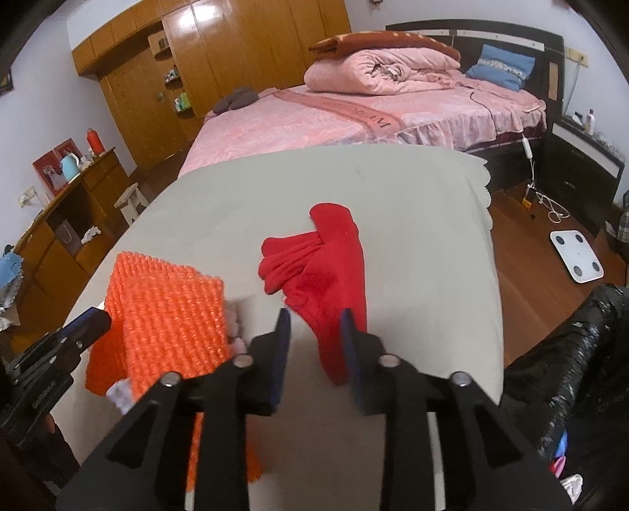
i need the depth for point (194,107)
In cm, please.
Roughly 229.0 cm from the viewpoint.
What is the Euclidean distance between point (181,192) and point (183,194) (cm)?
Somewhere around 1.6 cm.
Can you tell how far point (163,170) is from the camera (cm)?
It's 258.8 cm away.
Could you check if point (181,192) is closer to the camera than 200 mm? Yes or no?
no
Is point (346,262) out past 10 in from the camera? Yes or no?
no
